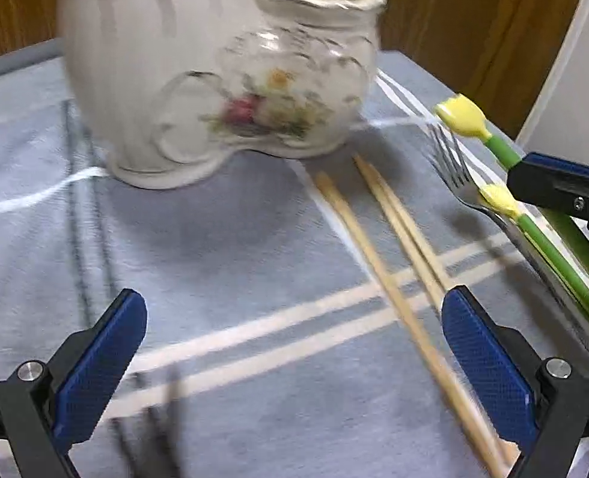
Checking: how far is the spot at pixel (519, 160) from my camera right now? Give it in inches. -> It's roughly 5.8 in from the lens.
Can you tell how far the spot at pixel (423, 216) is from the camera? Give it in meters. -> About 0.201 m.
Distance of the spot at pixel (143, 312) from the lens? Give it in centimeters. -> It's about 11.1 cm away.
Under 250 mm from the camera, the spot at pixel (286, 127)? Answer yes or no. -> Yes.
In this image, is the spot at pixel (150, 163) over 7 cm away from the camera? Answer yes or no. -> Yes.
